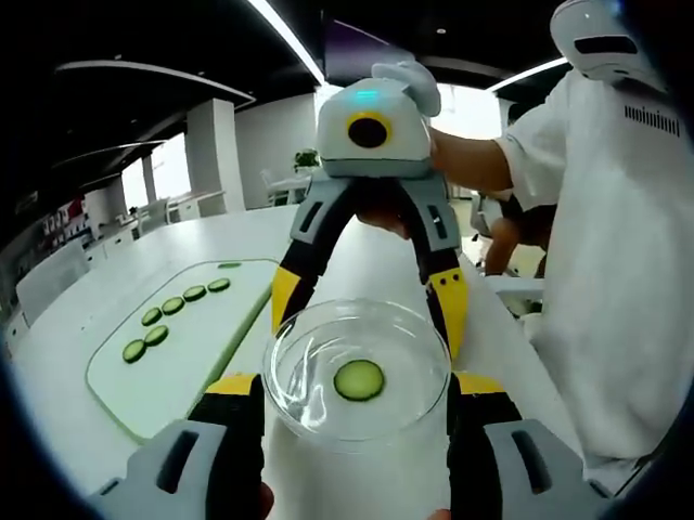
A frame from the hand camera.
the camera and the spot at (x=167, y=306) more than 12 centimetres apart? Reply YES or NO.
YES

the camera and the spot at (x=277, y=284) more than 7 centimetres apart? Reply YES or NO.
YES

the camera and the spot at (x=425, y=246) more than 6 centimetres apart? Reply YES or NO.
YES

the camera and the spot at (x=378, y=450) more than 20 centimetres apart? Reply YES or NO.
NO

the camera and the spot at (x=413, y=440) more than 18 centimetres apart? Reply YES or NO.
NO

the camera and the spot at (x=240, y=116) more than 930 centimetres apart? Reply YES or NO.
NO

